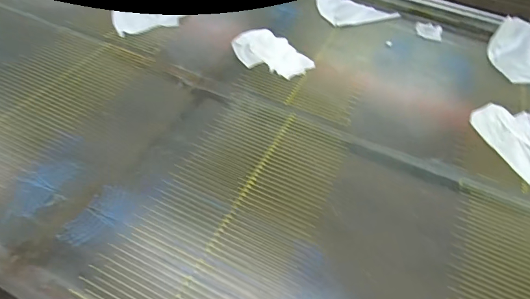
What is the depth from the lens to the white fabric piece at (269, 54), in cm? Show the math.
Opposite edges: (231, 41), (315, 66)
Actual size parallel to the image plane ≈ 21.6 cm
Apparent size = √((315 − 231)² + (66 − 41)²) = 88 px
Focal length ≈ 370 px
Distance = focal length × actual size ÷ apparent size = 370 × 21.6 ÷ 88 = 90.8 cm
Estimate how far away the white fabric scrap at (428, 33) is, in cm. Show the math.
Opposite edges: (414, 27), (441, 34)
Actual size parallel to the image plane ≈ 7.8 cm
Apparent size = √((441 − 414)² + (34 − 27)²) = 28 px
Distance = focal length × actual size ÷ apparent size = 370 × 7.8 ÷ 28 = 103.1 cm
